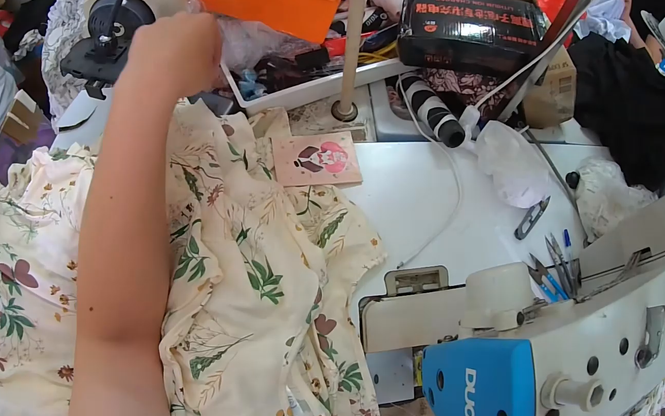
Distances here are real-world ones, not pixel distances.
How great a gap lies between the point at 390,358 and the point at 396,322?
0.043 meters

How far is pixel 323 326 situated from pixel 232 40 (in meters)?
0.379

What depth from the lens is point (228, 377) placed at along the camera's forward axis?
23.4 centimetres

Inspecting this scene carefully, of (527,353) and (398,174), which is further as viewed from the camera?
(398,174)

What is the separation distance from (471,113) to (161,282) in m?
0.420

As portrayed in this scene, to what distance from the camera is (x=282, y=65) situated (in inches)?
16.19

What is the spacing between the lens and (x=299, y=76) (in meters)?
0.425

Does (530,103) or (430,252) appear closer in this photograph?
(430,252)

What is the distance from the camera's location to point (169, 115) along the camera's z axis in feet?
0.697

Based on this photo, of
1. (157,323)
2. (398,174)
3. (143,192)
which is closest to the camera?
(143,192)

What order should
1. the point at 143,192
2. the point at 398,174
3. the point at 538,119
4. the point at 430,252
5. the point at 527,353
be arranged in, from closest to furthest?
the point at 527,353 < the point at 143,192 < the point at 430,252 < the point at 398,174 < the point at 538,119

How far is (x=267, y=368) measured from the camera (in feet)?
0.846

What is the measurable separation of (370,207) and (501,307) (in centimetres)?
21.1

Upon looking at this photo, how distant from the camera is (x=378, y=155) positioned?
1.349ft

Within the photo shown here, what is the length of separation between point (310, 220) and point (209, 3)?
371mm

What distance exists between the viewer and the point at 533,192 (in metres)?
0.368

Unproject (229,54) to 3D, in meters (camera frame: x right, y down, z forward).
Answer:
(-0.138, -0.210, 0.381)

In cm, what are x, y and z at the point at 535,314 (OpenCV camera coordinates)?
(15.9, 8.4, 20.0)

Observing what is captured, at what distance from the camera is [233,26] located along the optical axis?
36.6 centimetres

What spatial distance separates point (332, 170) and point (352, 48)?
150 millimetres

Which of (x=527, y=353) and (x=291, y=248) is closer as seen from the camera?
(x=527, y=353)

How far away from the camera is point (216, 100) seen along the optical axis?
0.371m

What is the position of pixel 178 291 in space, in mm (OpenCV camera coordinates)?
(-145, 82, 269)
